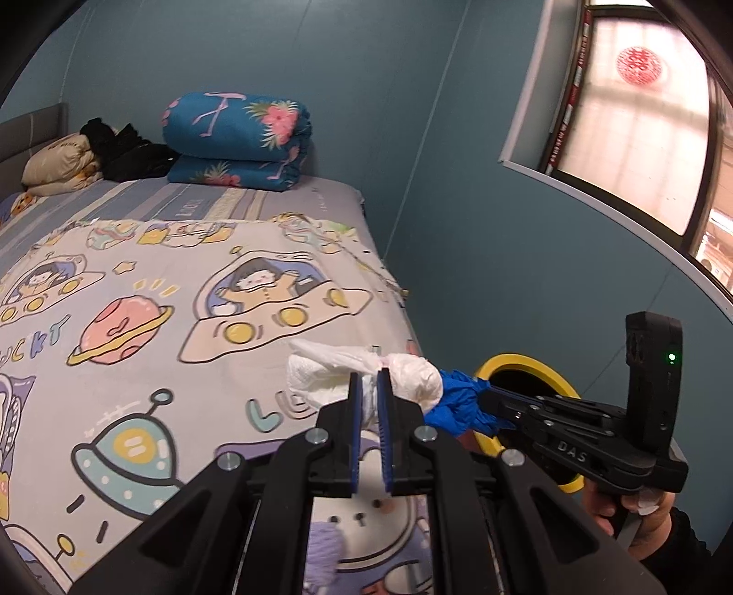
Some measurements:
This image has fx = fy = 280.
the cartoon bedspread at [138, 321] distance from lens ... 33.5 cm
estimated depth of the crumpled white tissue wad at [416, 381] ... 13.7 cm
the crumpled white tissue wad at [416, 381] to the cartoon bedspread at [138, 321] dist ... 43.3 cm
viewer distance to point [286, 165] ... 108.5 cm
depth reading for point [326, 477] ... 6.3 cm
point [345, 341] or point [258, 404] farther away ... point [345, 341]
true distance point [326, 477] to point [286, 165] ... 127.6 cm
